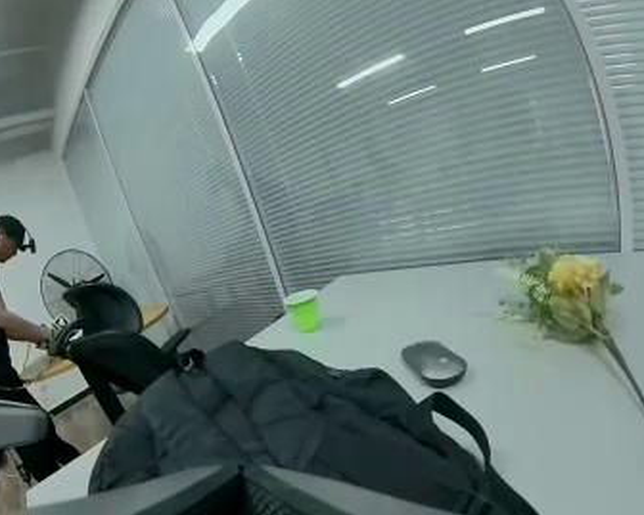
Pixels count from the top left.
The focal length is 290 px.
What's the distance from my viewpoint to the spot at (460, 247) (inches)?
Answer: Its depth is about 31.9 in.
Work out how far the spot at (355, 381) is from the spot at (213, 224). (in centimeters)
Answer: Just about 115.2 cm.
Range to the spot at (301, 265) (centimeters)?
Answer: About 110.2 cm.
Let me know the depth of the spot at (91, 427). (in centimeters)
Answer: The spot at (91, 427) sits about 158.5 cm away.
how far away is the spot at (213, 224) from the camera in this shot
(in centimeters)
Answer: Roughly 127.9 cm.
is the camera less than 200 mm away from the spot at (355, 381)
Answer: no
